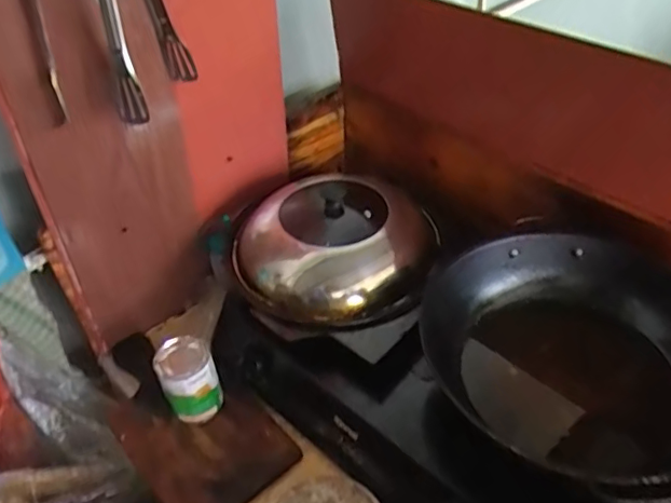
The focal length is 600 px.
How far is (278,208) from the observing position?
886mm

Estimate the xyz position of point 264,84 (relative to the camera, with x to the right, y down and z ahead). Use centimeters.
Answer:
(-10.2, -24.1, 87.0)

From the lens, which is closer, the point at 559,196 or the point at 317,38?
the point at 559,196

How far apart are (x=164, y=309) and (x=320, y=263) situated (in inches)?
12.49

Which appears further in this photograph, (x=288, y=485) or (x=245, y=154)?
(x=245, y=154)

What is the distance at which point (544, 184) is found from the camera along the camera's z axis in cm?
84.5

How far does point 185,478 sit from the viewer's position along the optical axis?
0.774m

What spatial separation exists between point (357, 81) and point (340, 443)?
0.584 meters

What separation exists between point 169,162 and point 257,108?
0.151 metres

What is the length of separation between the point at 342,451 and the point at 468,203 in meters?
0.445

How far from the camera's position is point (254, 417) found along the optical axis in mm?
841

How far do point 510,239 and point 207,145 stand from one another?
1.478 ft

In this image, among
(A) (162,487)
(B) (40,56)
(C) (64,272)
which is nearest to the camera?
(B) (40,56)

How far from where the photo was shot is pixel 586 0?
1572 mm

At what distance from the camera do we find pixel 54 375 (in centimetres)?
88.9

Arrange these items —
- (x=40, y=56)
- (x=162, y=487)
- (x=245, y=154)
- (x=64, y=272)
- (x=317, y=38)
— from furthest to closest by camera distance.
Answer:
(x=317, y=38) > (x=245, y=154) > (x=64, y=272) > (x=162, y=487) > (x=40, y=56)

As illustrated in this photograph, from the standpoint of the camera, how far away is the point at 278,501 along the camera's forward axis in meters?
0.734

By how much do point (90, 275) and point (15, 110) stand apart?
0.268 metres

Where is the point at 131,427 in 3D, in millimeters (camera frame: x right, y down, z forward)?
(-289, 250, 851)

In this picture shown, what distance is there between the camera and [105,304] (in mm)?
963

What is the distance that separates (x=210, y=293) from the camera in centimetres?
101.9

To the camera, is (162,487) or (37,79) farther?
(162,487)

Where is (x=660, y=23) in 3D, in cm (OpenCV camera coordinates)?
(103.6, -72.7, 191.4)
